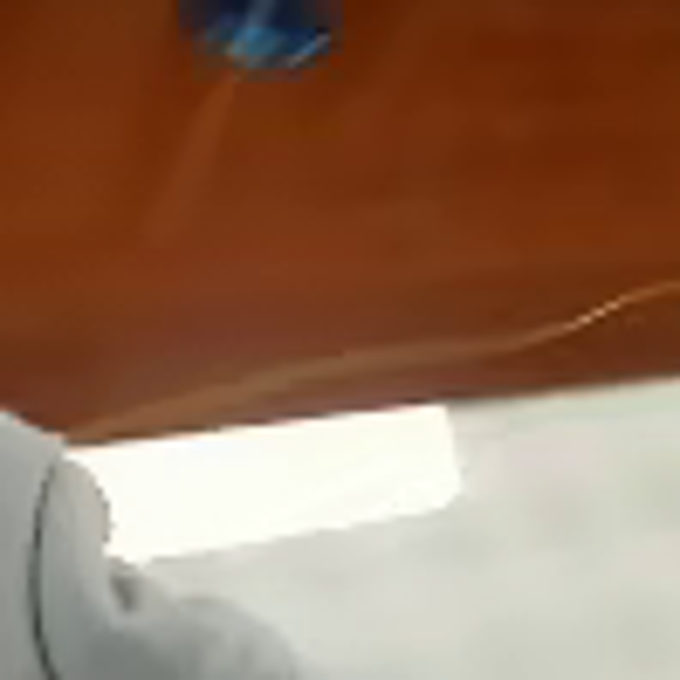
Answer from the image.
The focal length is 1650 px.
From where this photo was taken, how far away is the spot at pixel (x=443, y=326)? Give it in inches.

35.5 in, roughly.

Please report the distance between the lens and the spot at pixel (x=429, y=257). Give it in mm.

It's 931 mm away.

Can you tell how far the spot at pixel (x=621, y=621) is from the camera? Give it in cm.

Its depth is about 81.6 cm.

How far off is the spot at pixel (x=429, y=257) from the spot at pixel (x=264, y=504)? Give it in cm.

Roughly 21.1 cm.

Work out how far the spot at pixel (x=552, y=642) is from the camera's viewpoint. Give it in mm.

It's about 793 mm away.

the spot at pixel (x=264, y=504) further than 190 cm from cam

No.

